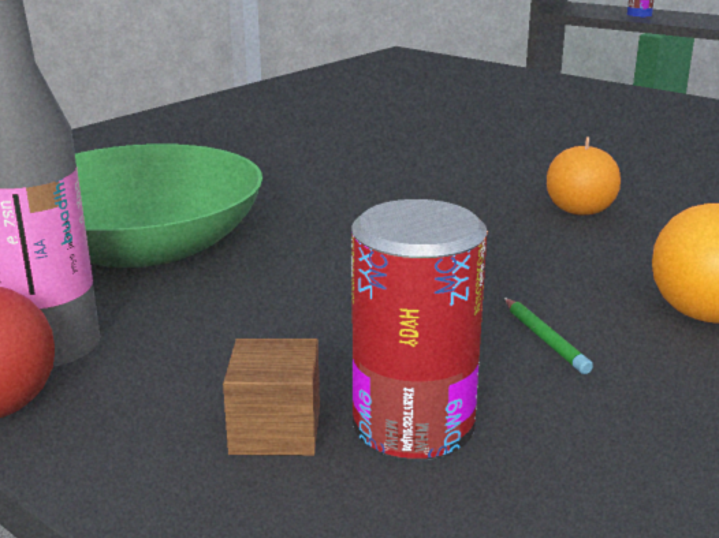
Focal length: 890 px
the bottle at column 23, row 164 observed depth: 489 millimetres.
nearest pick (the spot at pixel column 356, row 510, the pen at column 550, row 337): The spot at pixel column 356, row 510.
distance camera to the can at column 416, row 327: 420 millimetres.
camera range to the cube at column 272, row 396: 448 millimetres.
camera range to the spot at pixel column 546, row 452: 465 millimetres.
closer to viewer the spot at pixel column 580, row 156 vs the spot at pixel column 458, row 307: The spot at pixel column 458, row 307.
